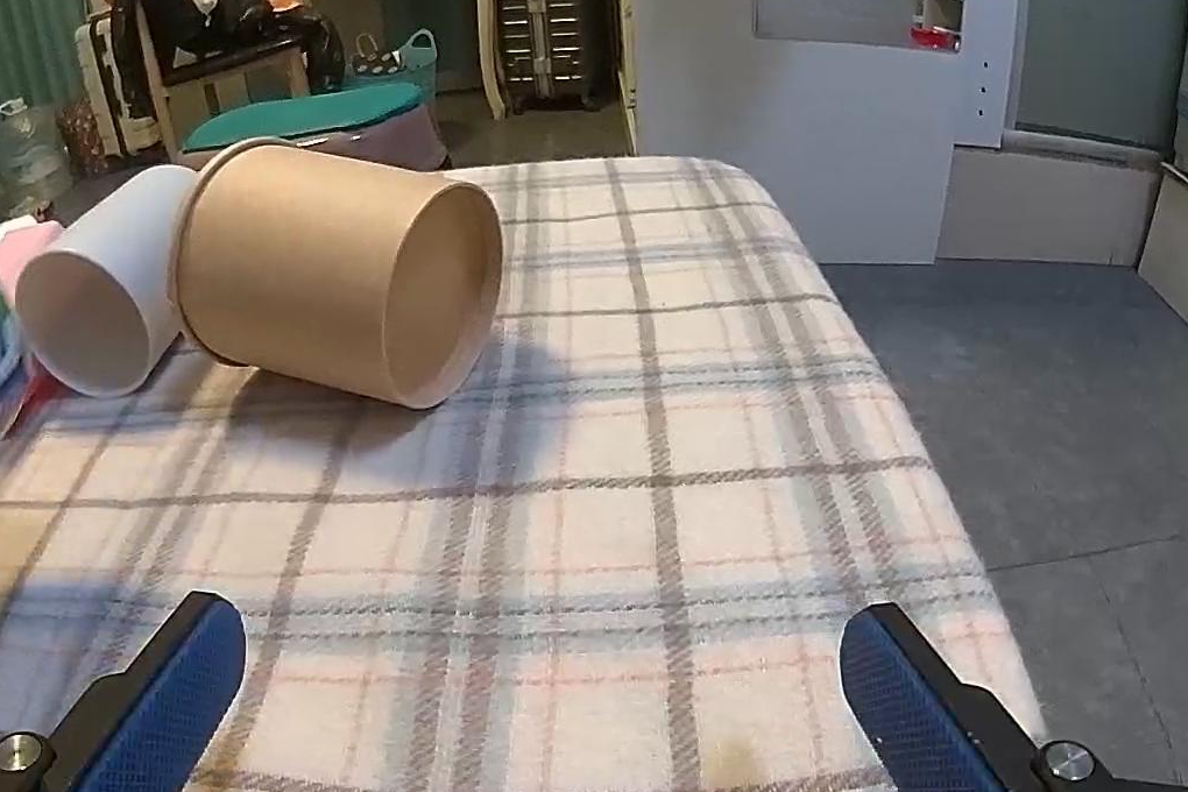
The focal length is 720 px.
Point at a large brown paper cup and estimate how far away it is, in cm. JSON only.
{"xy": [336, 271], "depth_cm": 19.7}
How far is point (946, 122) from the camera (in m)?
1.116
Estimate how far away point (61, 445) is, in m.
0.239
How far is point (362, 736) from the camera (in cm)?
14.4
